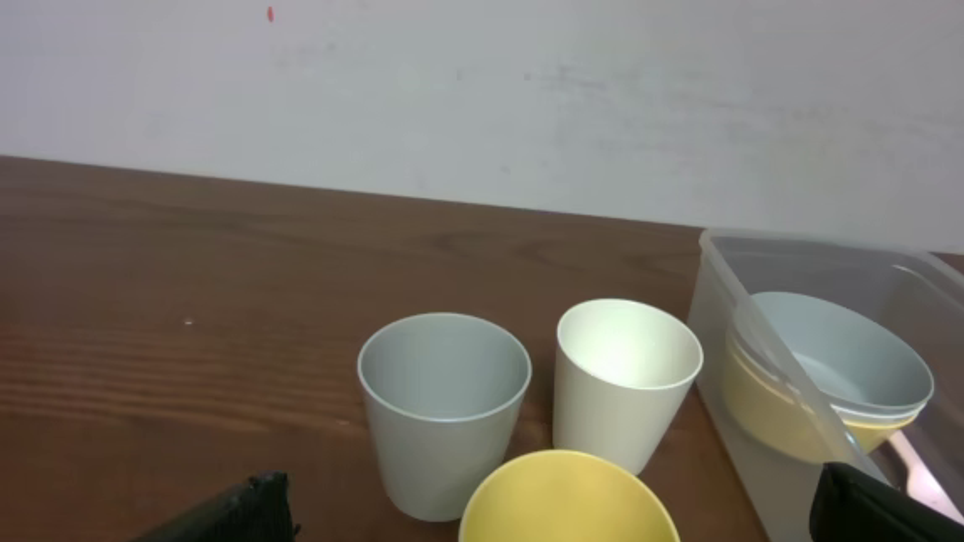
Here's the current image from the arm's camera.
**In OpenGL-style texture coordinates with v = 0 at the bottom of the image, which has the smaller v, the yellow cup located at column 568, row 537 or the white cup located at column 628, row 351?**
The yellow cup.

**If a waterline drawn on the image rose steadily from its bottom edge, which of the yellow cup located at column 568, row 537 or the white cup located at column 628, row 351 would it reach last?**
The white cup.

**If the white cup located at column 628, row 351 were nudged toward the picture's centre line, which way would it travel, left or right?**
Left.

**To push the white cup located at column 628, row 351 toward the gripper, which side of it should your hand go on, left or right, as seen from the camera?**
Right.

